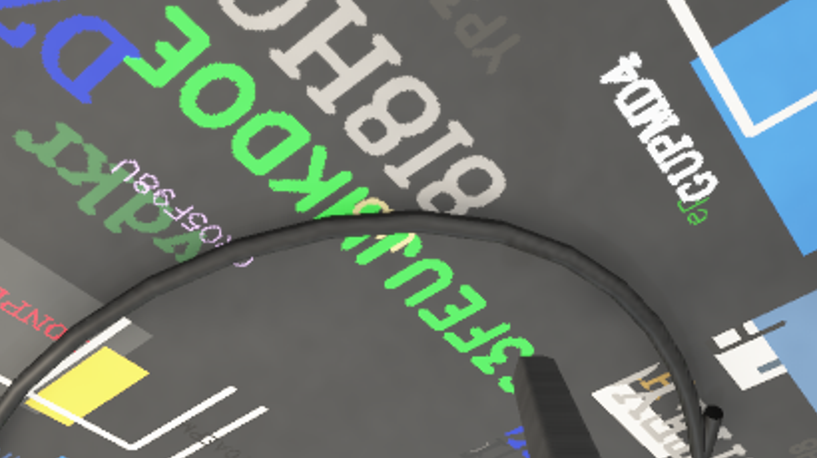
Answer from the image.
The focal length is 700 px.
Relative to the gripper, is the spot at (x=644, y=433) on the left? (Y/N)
N
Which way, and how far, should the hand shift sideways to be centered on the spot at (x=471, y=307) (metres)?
Right 0.045 metres
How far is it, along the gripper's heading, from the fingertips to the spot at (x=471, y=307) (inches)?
Around 0.5 inches
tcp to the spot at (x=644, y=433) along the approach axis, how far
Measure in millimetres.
Around 11 millimetres
